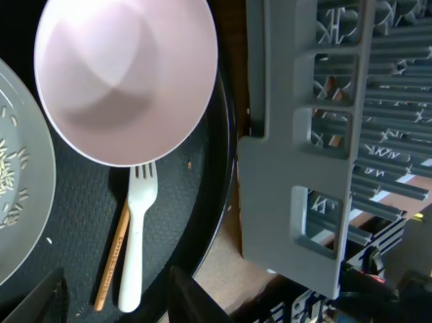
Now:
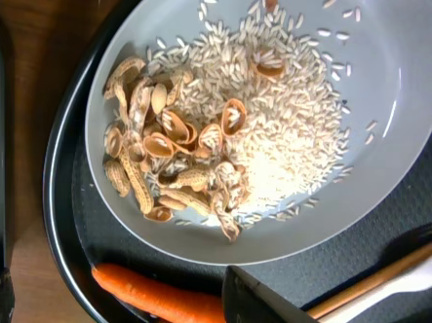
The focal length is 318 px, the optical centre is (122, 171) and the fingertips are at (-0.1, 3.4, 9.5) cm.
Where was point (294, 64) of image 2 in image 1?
out of view
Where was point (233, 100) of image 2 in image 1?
out of view
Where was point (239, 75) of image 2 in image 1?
out of view
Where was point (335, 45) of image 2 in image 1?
out of view
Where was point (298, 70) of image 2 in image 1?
out of view
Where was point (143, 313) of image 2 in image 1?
out of view
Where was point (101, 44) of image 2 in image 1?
out of view
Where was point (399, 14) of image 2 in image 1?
out of view
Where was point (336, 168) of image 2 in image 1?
[12, 158]
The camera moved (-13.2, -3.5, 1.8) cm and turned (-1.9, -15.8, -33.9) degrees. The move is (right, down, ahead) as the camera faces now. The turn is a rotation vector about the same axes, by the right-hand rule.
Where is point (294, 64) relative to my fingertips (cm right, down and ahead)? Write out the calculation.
Match in image 1: out of view, so can't triangulate
Depth by eye ≈ 16.2 cm
Right of the camera = (x - centre x) * depth / focal length = (294 - 122) * 16.2 / 318 = 8.8 cm
Down from the camera = (y - centre y) * depth / focal length = (64 - 171) * 16.2 / 318 = -5.5 cm
From the fingertips = (right, down, depth) - fingertips = (8.8, -5.5, 16.2) - (-0.1, 3.4, 9.5) = (8.9, -8.9, 6.7) cm
Between the fingers? no
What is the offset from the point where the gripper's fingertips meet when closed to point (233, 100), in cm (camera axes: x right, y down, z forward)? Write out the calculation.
Match in image 1: out of view, so can't triangulate
Depth by eye ≈ 15.8 cm
Right of the camera = (x - centre x) * depth / focal length = (233 - 122) * 15.8 / 318 = 5.5 cm
Down from the camera = (y - centre y) * depth / focal length = (100 - 171) * 15.8 / 318 = -3.5 cm
From the fingertips = (right, down, depth) - fingertips = (5.5, -3.5, 15.8) - (-0.1, 3.4, 9.5) = (5.6, -6.9, 6.3) cm
Between the fingers? no
